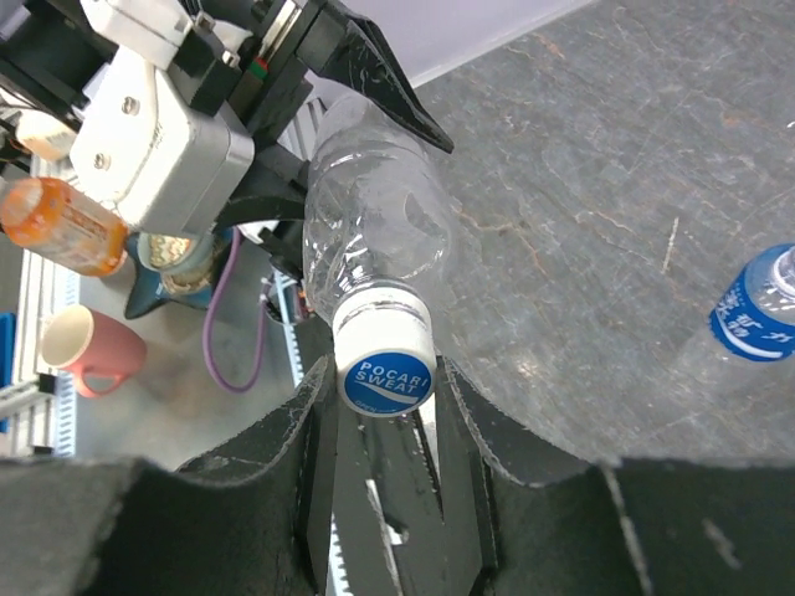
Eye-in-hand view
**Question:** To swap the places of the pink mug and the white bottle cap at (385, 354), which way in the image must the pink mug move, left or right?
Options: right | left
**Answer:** right

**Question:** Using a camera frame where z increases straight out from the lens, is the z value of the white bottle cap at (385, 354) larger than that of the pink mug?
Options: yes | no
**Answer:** no

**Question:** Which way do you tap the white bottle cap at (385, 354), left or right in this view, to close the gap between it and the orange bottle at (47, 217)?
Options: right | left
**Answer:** left

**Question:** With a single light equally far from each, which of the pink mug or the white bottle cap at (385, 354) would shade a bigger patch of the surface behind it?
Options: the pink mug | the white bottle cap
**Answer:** the pink mug

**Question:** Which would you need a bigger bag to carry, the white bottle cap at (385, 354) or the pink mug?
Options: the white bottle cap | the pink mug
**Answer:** the pink mug

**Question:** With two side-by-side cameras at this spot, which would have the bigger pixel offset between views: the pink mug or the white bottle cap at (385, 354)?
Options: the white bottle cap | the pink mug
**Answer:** the white bottle cap

